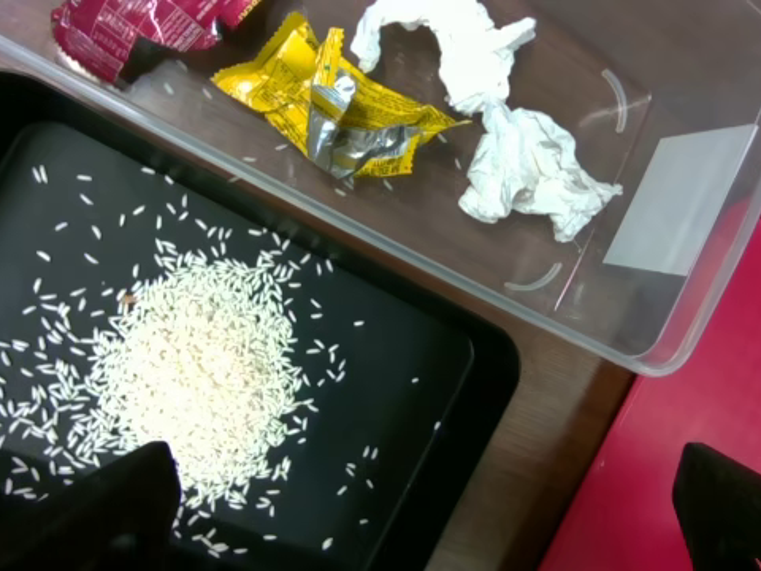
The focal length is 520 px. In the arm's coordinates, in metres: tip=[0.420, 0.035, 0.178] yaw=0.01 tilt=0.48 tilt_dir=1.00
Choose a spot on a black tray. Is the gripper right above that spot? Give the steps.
Black tray: pixel (5, 126)
Going straight down, the gripper lands at: (331, 330)
Offset right in the image ≈ -0.140 m
Offset up in the image ≈ 0.093 m
Image right, in the arm's axes = (cos(yaw), sin(yaw)) = (cos(0.01), sin(0.01)) = (1.000, 0.010)
Image up, in the arm's axes = (-sin(yaw), cos(yaw)) = (-0.010, 1.000)
Move = offset right × image right + offset up × image up = -0.140 × (1.000, 0.010) + 0.093 × (-0.010, 1.000) = (-0.141, 0.092) m
New position = tip + move = (0.420, 0.035) + (-0.141, 0.092) = (0.279, 0.127) m
Distance to move = √((-0.141)² + 0.092²) = 0.168 m
Lined up (within 0.02 m)? 0.168 ≥ 0.02, so no
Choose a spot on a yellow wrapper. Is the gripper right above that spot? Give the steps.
Yellow wrapper: pixel (351, 121)
Going straight down, the gripper lands at: (331, 330)
Offset right in the image ≈ 0.006 m
Offset up in the image ≈ 0.102 m
Image right, in the arm's axes = (cos(yaw), sin(yaw)) = (cos(0.01), sin(0.01)) = (1.000, 0.010)
Image up, in the arm's axes = (-sin(yaw), cos(yaw)) = (-0.010, 1.000)
Move = offset right × image right + offset up × image up = 0.006 × (1.000, 0.010) + 0.102 × (-0.010, 1.000) = (0.005, 0.102) m
New position = tip + move = (0.420, 0.035) + (0.005, 0.102) = (0.425, 0.137) m
Distance to move = √(0.005² + 0.102²) = 0.102 m
Lined up (within 0.02 m)? 0.102 ≥ 0.02, so no
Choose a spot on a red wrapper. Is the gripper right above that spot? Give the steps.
Red wrapper: pixel (100, 26)
Going straight down, the gripper lands at: (331, 330)
Offset right in the image ≈ -0.099 m
Offset up in the image ≈ 0.135 m
Image right, in the arm's axes = (cos(yaw), sin(yaw)) = (cos(0.01), sin(0.01)) = (1.000, 0.010)
Image up, in the arm's axes = (-sin(yaw), cos(yaw)) = (-0.010, 1.000)
Move = offset right × image right + offset up × image up = -0.099 × (1.000, 0.010) + 0.135 × (-0.010, 1.000) = (-0.100, 0.134) m
New position = tip + move = (0.420, 0.035) + (-0.100, 0.134) = (0.320, 0.169) m
Distance to move = √((-0.100)² + 0.134²) = 0.167 m
Lined up (within 0.02 m)? 0.167 ≥ 0.02, so no
